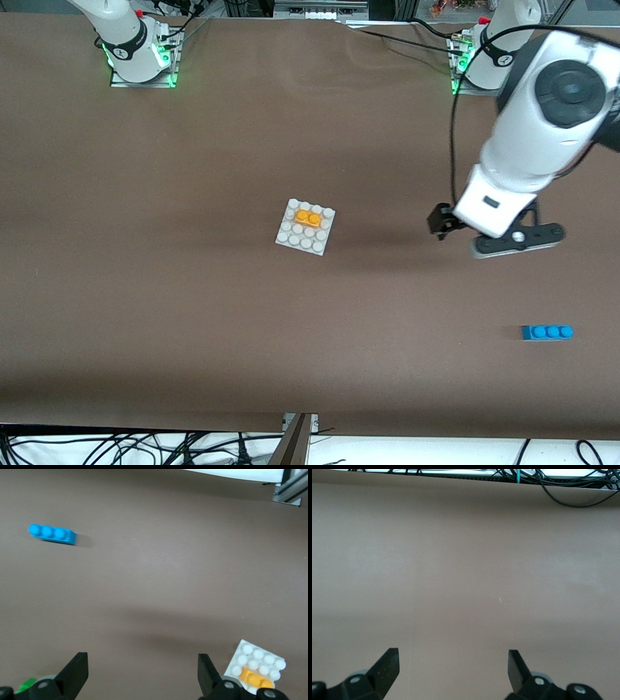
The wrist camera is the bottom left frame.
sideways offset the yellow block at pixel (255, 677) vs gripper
Right 26.1cm.

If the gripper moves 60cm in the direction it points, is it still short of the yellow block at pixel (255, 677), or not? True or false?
False.

